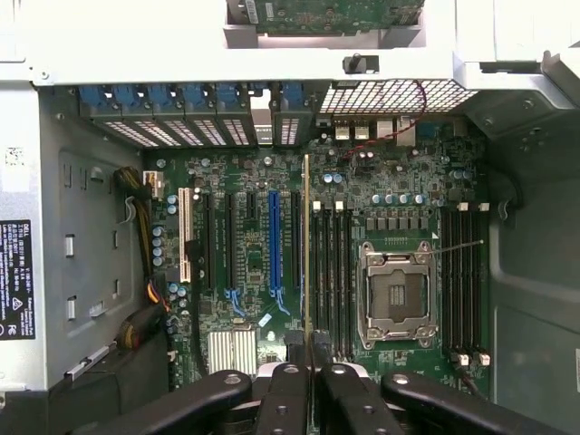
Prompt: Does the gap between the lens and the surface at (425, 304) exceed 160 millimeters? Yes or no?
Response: yes

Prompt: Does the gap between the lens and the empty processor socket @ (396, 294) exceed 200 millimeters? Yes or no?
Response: yes

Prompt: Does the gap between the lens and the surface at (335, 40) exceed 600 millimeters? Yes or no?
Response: no

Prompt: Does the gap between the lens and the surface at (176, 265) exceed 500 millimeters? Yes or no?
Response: no

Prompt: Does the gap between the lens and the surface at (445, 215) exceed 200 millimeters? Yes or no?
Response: yes

